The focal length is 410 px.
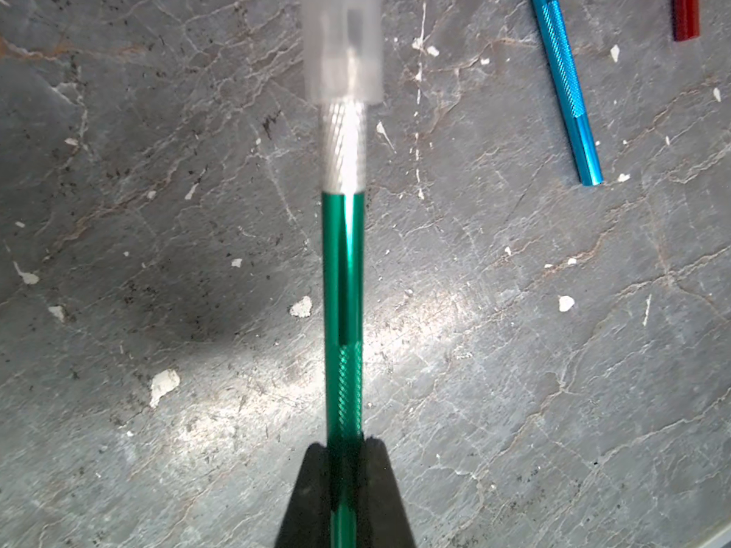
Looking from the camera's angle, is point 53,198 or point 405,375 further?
point 405,375

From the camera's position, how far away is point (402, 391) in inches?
6.47

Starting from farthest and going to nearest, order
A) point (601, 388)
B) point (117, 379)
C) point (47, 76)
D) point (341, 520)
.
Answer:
point (601, 388) → point (117, 379) → point (47, 76) → point (341, 520)

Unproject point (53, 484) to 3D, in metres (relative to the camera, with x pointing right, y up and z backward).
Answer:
(-0.101, -0.063, -0.132)

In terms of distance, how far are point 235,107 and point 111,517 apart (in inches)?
5.31

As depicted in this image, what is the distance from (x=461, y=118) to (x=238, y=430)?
0.133 meters

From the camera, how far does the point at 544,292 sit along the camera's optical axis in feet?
0.577

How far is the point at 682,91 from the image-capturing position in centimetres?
17.8

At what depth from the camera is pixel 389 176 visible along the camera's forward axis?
0.146 metres

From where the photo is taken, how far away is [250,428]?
148 mm

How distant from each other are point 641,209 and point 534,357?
0.253ft

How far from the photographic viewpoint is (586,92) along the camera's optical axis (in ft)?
0.539

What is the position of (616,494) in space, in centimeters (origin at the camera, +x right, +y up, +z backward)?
(12.0, -9.8, -21.1)

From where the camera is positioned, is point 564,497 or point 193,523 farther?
point 564,497

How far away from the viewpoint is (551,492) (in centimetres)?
19.8

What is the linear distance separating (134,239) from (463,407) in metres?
0.137

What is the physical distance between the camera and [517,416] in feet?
0.603
